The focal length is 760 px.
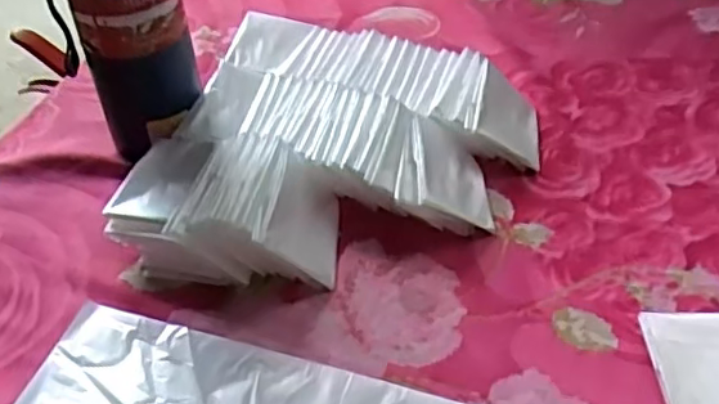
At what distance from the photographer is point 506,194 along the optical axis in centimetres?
55.5

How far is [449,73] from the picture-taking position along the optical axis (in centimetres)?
60.1

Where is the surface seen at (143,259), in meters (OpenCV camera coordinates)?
(-0.147, 0.039, 0.521)

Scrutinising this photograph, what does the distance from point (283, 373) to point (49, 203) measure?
244 mm

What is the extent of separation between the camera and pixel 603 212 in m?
0.542

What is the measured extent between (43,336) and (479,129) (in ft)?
1.081

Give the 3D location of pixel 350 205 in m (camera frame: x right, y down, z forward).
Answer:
(-0.006, 0.002, 0.553)

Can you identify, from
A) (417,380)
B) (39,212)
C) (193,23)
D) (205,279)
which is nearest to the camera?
(417,380)

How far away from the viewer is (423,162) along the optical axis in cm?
53.1

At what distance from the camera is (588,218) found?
53.8 centimetres

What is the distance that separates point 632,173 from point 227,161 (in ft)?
0.987

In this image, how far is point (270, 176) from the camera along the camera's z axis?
0.504 meters

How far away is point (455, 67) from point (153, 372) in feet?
1.063

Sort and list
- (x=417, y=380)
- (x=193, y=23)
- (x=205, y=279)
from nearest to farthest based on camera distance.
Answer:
(x=417, y=380) → (x=205, y=279) → (x=193, y=23)

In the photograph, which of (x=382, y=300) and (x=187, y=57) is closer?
(x=382, y=300)

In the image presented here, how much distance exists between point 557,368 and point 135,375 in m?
0.252

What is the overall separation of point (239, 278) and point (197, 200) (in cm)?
5.8

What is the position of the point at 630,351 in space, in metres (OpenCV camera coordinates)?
(0.165, 0.091, 0.459)

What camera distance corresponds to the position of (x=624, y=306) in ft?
1.591

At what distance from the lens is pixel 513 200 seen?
55.1 cm

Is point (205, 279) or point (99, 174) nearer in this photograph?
point (205, 279)

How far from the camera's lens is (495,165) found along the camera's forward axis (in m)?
0.581
